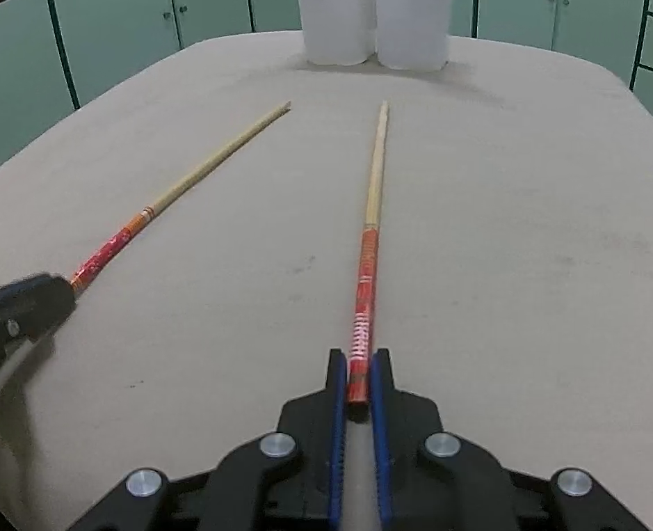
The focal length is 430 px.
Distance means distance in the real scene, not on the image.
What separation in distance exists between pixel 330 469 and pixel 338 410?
0.061 ft

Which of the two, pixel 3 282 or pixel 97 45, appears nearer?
pixel 3 282

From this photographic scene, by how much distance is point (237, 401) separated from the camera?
0.127 meters

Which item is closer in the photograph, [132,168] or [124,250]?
[124,250]

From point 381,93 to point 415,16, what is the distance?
9.2cm

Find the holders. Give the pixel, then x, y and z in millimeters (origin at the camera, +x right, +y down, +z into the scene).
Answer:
[375,6], at (41, -237, 339)

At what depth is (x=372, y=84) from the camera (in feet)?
1.088

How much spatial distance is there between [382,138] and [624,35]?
166.1cm

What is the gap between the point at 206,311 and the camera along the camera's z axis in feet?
0.514

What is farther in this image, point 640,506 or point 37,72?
point 37,72

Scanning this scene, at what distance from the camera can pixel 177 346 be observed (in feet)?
0.476

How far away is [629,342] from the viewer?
0.126 m

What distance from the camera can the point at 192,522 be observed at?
63 millimetres

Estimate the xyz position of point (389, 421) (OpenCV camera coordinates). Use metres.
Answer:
(0.013, 0.033, 0.087)

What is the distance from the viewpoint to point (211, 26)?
1.568 meters

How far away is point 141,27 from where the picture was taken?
131.8 centimetres

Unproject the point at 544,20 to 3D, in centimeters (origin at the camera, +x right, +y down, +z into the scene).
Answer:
(86.3, -99.6, 135.8)

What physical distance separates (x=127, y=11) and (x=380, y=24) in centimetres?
139.1
